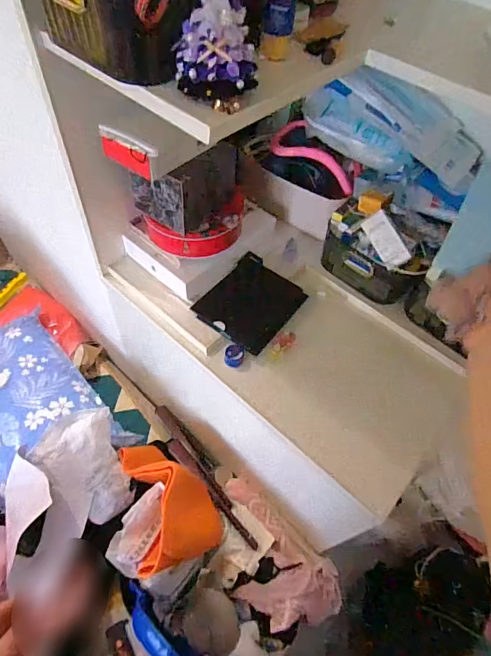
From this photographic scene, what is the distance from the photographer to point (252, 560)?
86.3cm

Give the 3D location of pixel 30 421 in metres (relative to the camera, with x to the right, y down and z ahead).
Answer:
(-0.514, 0.223, 0.926)

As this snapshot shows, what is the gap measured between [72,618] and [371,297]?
89.4 cm

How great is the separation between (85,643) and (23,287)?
99.0cm

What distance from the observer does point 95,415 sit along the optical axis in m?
0.89

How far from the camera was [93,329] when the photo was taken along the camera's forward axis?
1258 millimetres

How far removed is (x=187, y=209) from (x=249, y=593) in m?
0.80

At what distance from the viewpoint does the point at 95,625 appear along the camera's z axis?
2.690ft

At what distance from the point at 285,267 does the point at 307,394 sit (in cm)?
28.3

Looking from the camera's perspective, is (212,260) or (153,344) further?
(153,344)

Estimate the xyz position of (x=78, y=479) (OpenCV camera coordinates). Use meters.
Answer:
(-0.365, 0.329, 0.848)

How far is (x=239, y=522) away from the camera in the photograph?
916 millimetres

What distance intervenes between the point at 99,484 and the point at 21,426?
0.807ft

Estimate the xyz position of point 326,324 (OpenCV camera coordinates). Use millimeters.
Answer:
(160, -8, 795)

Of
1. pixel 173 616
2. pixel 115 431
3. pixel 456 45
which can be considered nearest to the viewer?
pixel 456 45

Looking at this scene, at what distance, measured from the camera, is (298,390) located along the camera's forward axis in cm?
72.9

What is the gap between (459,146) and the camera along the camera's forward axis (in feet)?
2.34

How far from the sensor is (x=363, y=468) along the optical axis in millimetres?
654

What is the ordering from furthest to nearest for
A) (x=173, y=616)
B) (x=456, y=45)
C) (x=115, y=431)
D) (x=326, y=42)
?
(x=115, y=431) > (x=173, y=616) > (x=456, y=45) > (x=326, y=42)

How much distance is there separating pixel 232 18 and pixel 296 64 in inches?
7.02

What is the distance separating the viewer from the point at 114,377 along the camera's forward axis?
1193 mm

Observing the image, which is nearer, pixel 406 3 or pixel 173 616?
pixel 406 3
